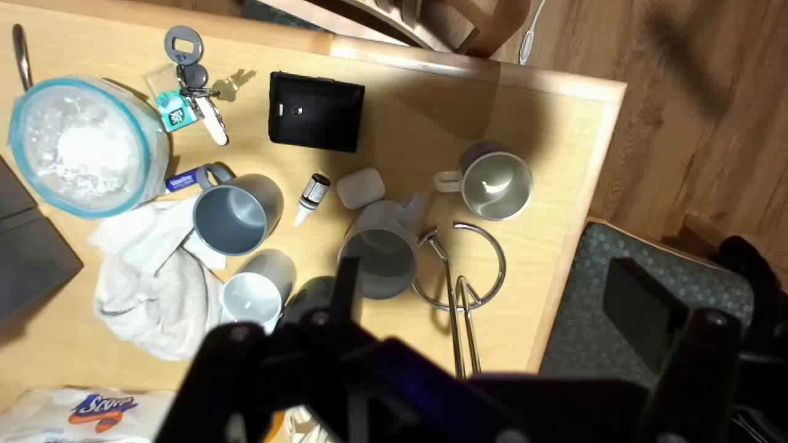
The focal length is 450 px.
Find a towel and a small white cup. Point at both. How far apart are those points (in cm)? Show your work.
Towel: at (157, 306), depth ≈ 63.7 cm
Small white cup: at (255, 291), depth ≈ 59.6 cm
Difference across the image ≈ 15.4 cm
Depth difference = 63.7 − 59.6 = 4.1 cm
Distance = √(difference across the image² + depth difference²) = √(15.4² + 4.1²) = 15.9 cm
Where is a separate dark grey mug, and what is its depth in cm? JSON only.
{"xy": [239, 205], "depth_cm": 60.9}
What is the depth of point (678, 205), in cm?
157.7
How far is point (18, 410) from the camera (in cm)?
68.7
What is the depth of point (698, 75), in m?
1.430
